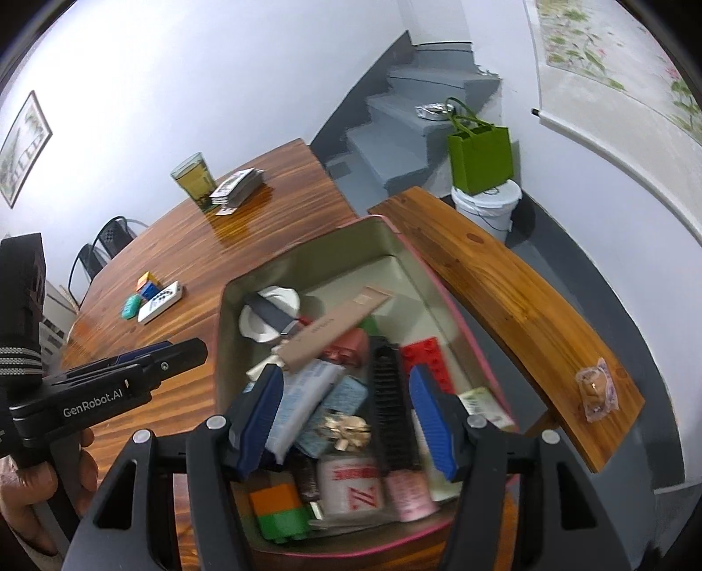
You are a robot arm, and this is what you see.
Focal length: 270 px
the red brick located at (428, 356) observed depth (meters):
0.188
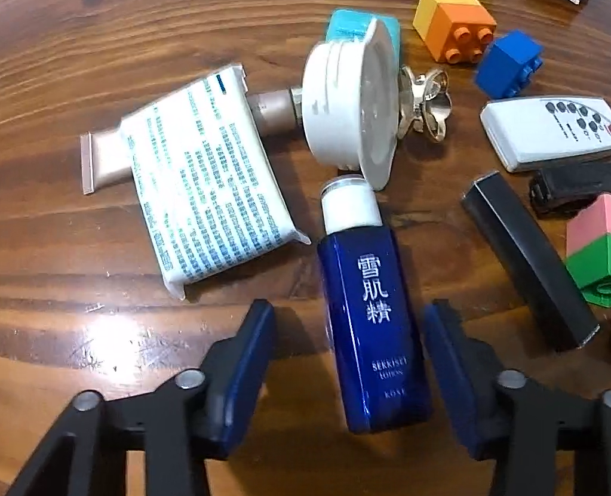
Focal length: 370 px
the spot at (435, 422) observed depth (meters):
0.119
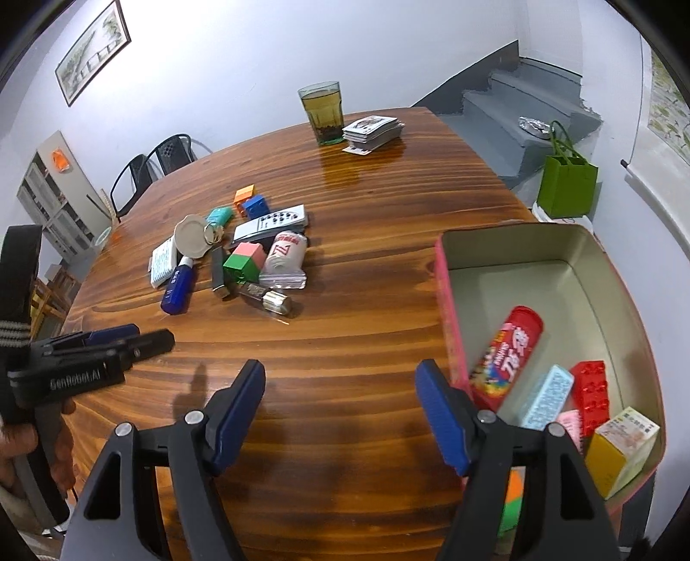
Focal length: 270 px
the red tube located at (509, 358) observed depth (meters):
0.156
